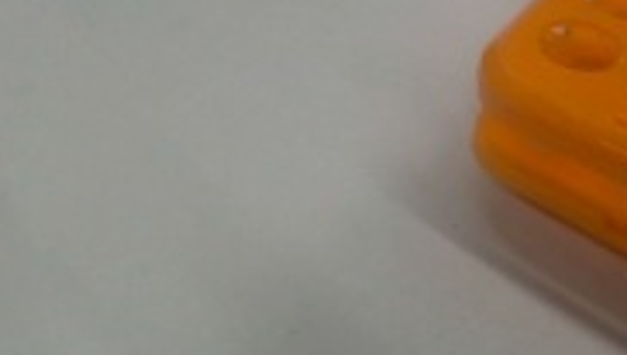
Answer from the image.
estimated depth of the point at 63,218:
21.5 cm
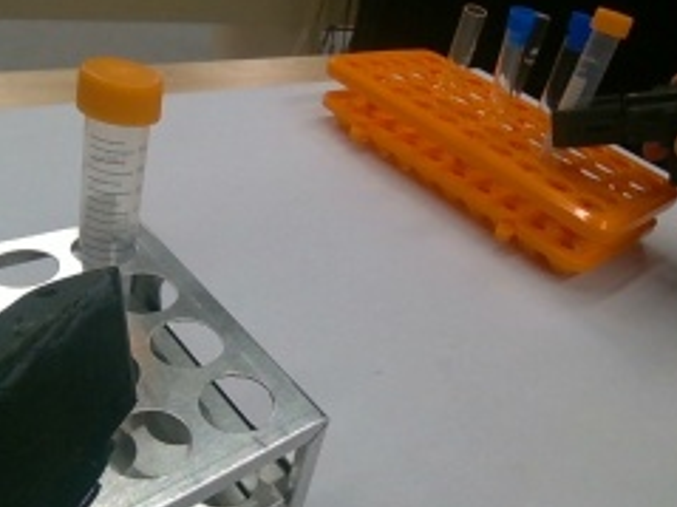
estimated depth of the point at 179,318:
17.2 cm
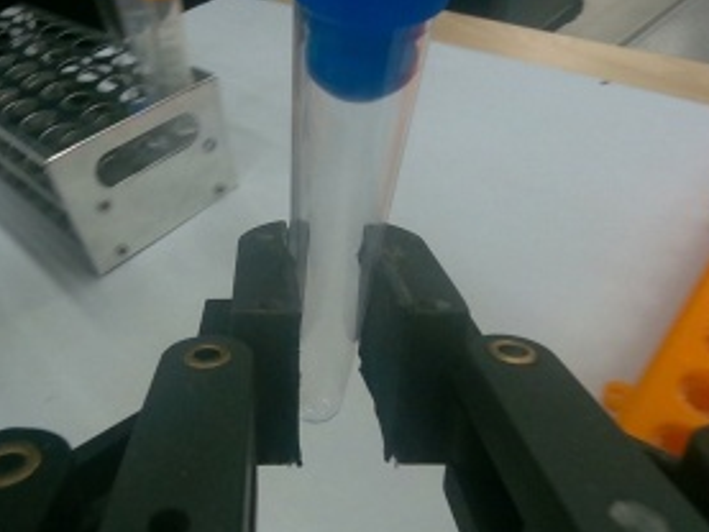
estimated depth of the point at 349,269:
8.1 cm
